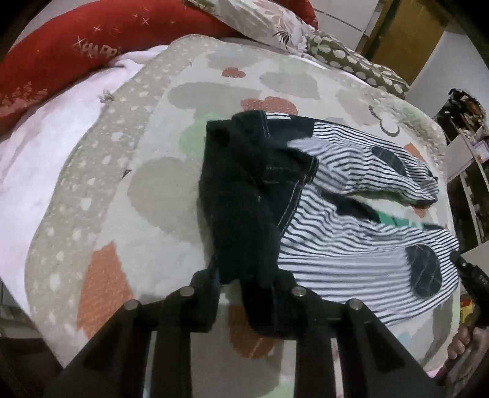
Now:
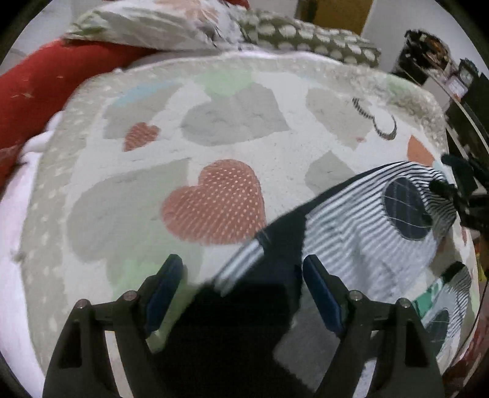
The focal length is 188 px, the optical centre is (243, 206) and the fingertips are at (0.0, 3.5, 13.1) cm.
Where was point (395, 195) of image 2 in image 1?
[381, 153]
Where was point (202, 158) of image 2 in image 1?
[269, 93]
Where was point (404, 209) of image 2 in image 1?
[386, 161]
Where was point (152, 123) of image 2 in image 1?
[241, 70]
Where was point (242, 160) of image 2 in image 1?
[291, 101]
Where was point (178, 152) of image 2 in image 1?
[256, 86]
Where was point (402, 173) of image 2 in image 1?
[391, 149]
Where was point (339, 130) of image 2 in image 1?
[353, 114]
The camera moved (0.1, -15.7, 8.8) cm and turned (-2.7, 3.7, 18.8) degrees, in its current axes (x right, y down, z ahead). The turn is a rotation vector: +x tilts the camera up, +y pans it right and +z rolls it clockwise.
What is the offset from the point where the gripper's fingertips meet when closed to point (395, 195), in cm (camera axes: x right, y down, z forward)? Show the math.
Match in image 1: (381, 153)
Lens distortion: too large to triangulate
Depth ≈ 16.6 cm
Right of the camera ≈ 17.7 cm
Down from the camera ≈ -1.2 cm
From the fingertips = (right, down, depth) - fingertips = (17.7, -1.2, 16.6) - (0.0, 3.5, 13.1) = (17.7, -4.7, 3.5) cm
Is that point where the fingertips would close? no
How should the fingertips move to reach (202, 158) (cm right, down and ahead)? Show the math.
Match in image 1: (269, 93)
Lens distortion: too large to triangulate
Depth ≈ 17.7 cm
Right of the camera ≈ -4.0 cm
Down from the camera ≈ -4.7 cm
From the fingertips = (right, down, depth) - fingertips = (-4.0, -4.7, 17.7) - (0.0, 3.5, 13.1) = (-4.0, -8.2, 4.6) cm
Is that point where the fingertips would close? no
